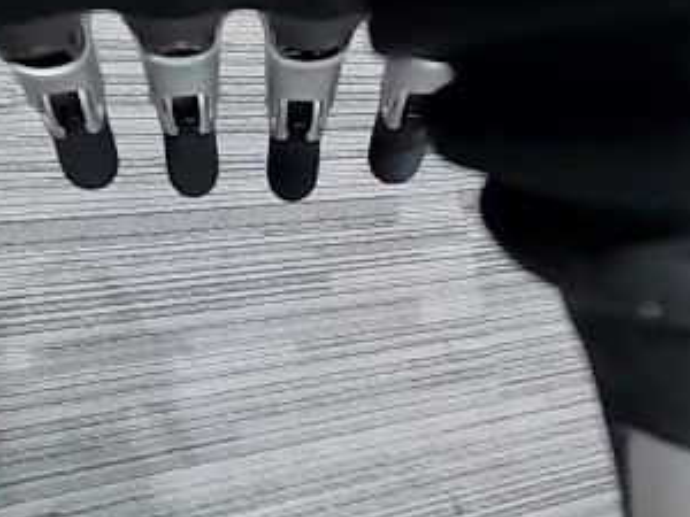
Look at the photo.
Prompt: Of the two, the point at (261, 327) and the point at (279, 129), which one is farther back? Reply in plain English.
Response: The point at (261, 327) is the farther one.

Prompt: how far apart the point at (251, 281) and the point at (162, 297)
Reply in plain English.
Response: I get 87 mm.

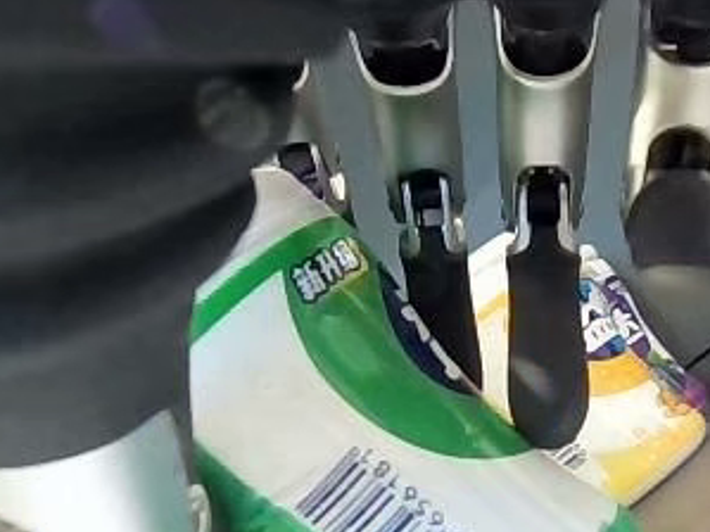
Prompt: Of the two, the point at (51, 445) and the point at (293, 526), which one is farther back? Reply in plain English.
Response: The point at (293, 526) is the farther one.

Prompt: how far apart the point at (293, 526) and the point at (51, 445)
Reply in plain English.
Response: I get 41 mm.

